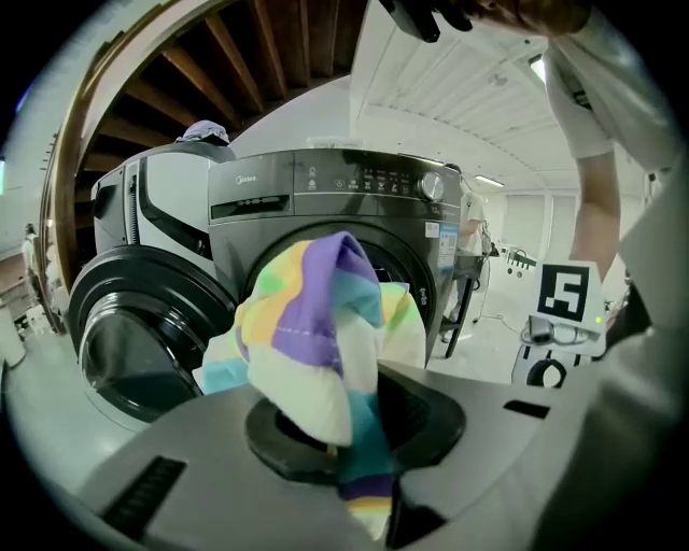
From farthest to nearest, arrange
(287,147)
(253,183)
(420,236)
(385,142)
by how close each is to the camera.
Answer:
1. (385,142)
2. (287,147)
3. (420,236)
4. (253,183)

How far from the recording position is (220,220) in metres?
0.29

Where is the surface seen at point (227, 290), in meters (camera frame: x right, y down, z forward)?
(-0.281, 0.030, 0.333)

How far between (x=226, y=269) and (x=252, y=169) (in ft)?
0.73

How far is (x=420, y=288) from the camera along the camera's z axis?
0.39 meters

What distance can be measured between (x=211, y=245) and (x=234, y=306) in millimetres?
147

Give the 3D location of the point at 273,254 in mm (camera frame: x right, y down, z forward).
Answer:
(-149, -47, 315)

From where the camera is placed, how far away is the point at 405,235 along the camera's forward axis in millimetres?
331

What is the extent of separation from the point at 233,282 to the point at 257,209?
0.17 meters

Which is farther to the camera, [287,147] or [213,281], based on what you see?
[287,147]

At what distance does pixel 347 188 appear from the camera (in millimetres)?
290

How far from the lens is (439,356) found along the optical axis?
1.21 metres

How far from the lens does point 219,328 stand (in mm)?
274

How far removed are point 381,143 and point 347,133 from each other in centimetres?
220.9

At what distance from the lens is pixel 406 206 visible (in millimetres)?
312

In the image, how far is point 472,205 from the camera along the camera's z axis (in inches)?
42.38

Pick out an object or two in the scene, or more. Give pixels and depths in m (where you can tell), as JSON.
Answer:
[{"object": "cloth", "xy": [328, 344]}, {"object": "dark front-load washing machine", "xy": [323, 210], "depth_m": 0.298}]

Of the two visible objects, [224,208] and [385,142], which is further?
[385,142]
